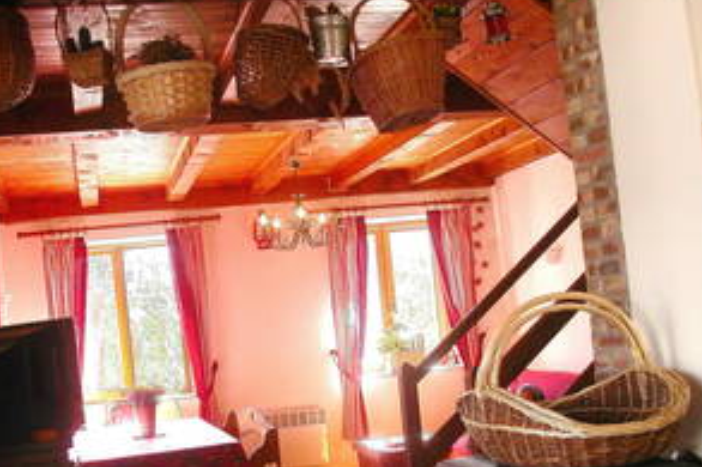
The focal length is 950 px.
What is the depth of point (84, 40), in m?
3.080
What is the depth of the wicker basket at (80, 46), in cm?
315.0
